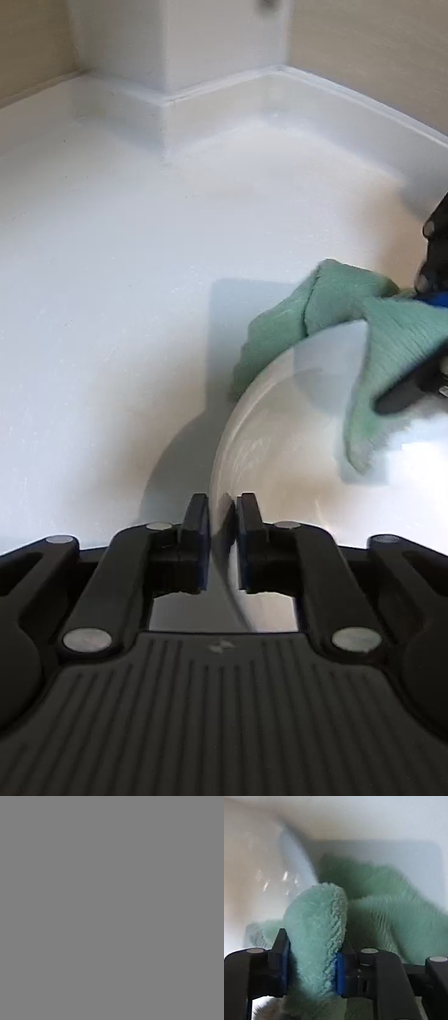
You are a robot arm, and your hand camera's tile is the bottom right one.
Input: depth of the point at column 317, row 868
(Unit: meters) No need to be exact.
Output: 0.26 meters or so.
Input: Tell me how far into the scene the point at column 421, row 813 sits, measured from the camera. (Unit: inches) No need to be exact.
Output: 11 inches, roughly.
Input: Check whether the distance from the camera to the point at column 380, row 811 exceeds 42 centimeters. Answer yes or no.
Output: no
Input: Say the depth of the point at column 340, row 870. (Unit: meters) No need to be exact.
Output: Maybe 0.25 meters.
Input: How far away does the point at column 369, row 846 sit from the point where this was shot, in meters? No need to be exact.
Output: The camera is 0.26 meters from the point at column 369, row 846.
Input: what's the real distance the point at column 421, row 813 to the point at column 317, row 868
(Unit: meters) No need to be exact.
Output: Somewhere around 0.11 meters.
